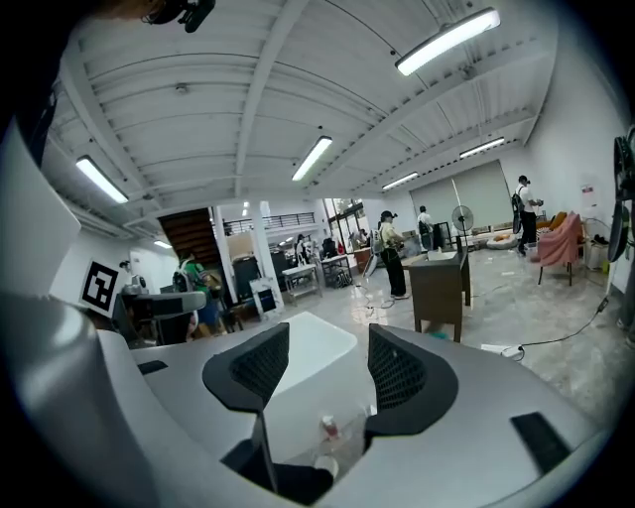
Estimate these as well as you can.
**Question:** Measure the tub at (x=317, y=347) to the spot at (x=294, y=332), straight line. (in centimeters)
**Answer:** 30.1 cm.

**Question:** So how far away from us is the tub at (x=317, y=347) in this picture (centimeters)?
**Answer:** 81.0 cm.

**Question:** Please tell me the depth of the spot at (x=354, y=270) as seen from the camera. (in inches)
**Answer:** 209.4 in.

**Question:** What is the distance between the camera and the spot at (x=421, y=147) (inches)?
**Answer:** 105.3 in.

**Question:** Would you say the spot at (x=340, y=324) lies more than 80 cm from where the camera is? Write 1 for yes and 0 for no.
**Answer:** 1

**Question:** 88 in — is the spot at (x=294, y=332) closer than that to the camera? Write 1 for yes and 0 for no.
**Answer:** 1

